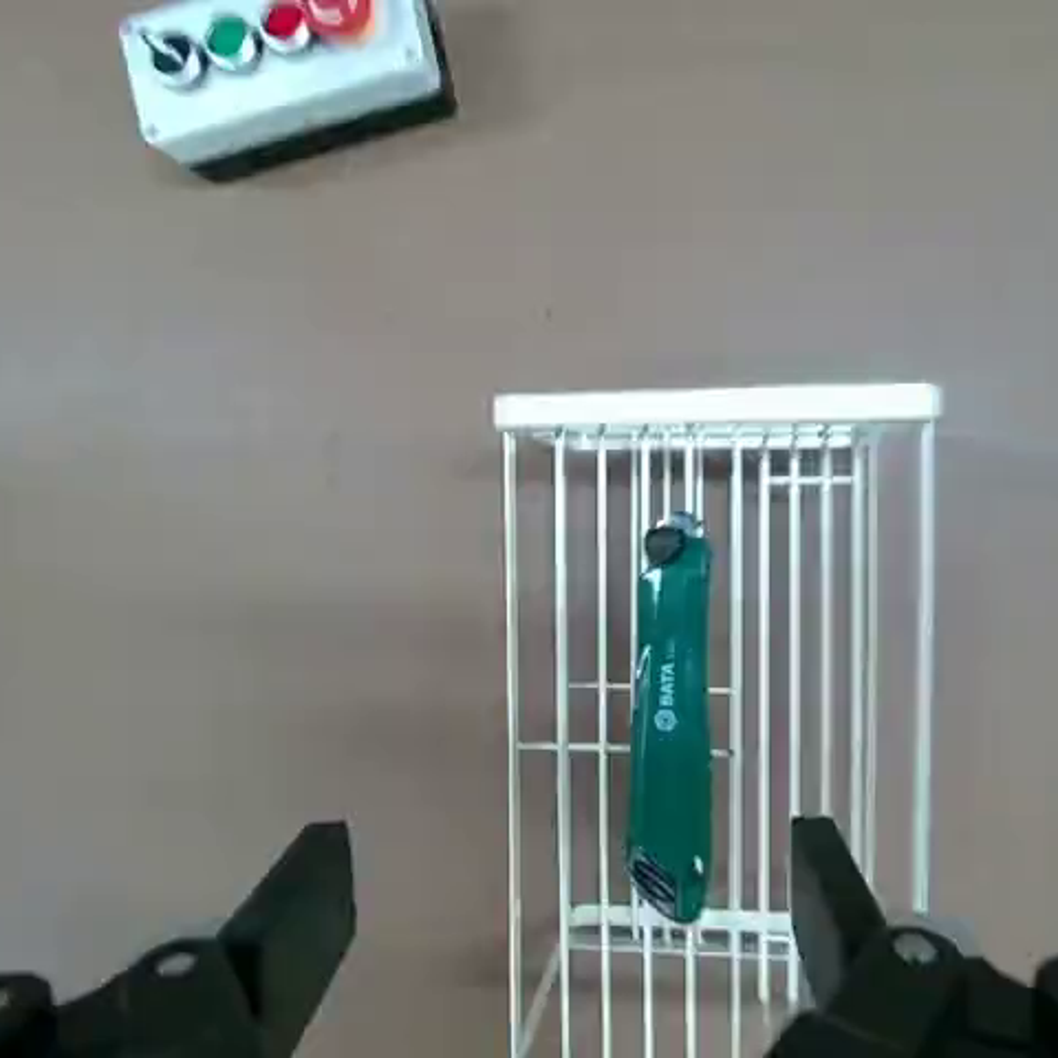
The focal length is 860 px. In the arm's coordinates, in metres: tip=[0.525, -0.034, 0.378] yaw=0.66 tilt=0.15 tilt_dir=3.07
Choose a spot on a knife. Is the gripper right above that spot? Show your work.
Knife: pixel (671, 715)
Going straight down, the gripper lands at: (661, 655)
Gap right in the image ≈ 0.005 m
Gap up in the image ≈ -0.024 m
Image right, in the arm's axes = (cos(yaw), sin(yaw)) = (cos(0.66), sin(0.66)) = (0.790, 0.613)
Image up, in the arm's axes = (-sin(yaw), cos(yaw)) = (-0.613, 0.790)
Move = gap right × image right + gap up × image up = 0.005 × (0.790, 0.613) + (-0.024) × (-0.613, 0.790) = (0.019, -0.016) m
Goal = tip + move = (0.525, -0.034) + (0.019, -0.016) = (0.544, -0.050) m
Distance to move = √(0.019² + (-0.016)²) = 0.025 m
Lined up (within 0.02 m)? 0.025 ≥ 0.02, so no
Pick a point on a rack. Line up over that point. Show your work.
Rack: pixel (715, 406)
Going straight down, the gripper lands at: (661, 655)
Gap right in the image ≈ 0.024 m
Gap up in the image ≈ 0.101 m
Image right, in the arm's axes = (cos(yaw), sin(yaw)) = (cos(0.66), sin(0.66)) = (0.790, 0.613)
Image up, in the arm's axes = (-sin(yaw), cos(yaw)) = (-0.613, 0.790)
Move = gap right × image right + gap up × image up = 0.024 × (0.790, 0.613) + 0.101 × (-0.613, 0.790) = (-0.043, 0.095) m
Goal = tip + move = (0.525, -0.034) + (-0.043, 0.095) = (0.482, 0.061) m
Distance to move = √((-0.043)² + 0.095²) = 0.104 m
Already lined up (within 0.02 m)? 0.104 ≥ 0.02, so no
